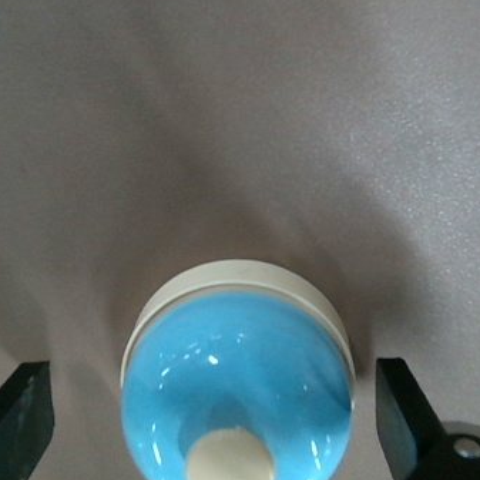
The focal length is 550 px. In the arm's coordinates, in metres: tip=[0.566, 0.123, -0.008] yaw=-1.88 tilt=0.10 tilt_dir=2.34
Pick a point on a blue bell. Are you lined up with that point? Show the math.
Blue bell: pixel (240, 400)
Where the gripper would land: (213, 369)
Offset right in the picture ≈ 0.009 m
Offset up in the picture ≈ 0.017 m (as if seen from straight overhead; perspective puts the point's pixel below the landing spot)
Picture right, in the arm's axes = (cos(yaw), sin(yaw)) = (cos(-1.88), sin(-1.88)) = (-0.304, -0.953)
Picture up, in the arm's axes = (-sin(yaw), cos(yaw)) = (0.953, -0.304)
Move = offset right × picture right + offset up × picture up = 0.009 × (-0.304, -0.953) + 0.017 × (0.953, -0.304) = (0.013, -0.014) m
Target = tip + move = (0.566, 0.123) + (0.013, -0.014) = (0.579, 0.109) m
Distance to move = √(0.013² + (-0.014)²) = 0.019 m
Lined up (within 0.02 m)? 0.019 < 0.02, so yes
